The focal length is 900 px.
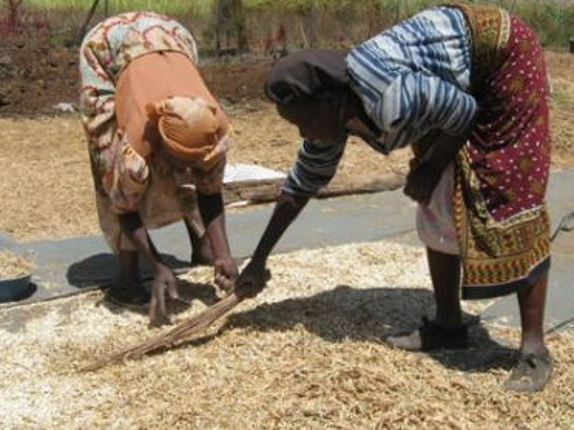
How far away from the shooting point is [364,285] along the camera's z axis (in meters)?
3.77

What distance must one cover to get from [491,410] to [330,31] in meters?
11.5

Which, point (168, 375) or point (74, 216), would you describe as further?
point (74, 216)

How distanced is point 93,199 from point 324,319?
2489mm

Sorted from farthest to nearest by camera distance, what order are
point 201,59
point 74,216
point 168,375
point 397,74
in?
point 201,59 → point 74,216 → point 168,375 → point 397,74

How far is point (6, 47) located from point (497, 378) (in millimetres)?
8809

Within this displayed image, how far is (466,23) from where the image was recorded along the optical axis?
252cm

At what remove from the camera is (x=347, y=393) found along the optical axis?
8.45 feet

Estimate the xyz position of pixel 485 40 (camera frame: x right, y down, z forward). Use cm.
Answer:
(56, -49, 251)

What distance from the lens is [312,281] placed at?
3820mm

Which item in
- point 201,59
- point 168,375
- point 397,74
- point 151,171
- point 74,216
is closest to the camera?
point 397,74

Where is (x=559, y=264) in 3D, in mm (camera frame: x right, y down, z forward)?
(1227, 223, 4018)

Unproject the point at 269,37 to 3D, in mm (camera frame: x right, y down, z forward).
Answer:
(-257, -2554, 12845)

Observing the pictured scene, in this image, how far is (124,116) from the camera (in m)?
3.31

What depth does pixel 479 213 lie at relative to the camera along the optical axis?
2629 millimetres

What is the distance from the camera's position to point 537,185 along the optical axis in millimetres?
2601

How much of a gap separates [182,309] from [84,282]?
1.83 ft

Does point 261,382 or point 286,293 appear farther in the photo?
point 286,293

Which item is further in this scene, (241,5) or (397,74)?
(241,5)

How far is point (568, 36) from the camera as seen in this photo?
16.7 m

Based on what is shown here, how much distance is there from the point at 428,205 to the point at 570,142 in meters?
4.65

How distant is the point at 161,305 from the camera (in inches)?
129

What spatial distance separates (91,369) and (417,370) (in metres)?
1.04
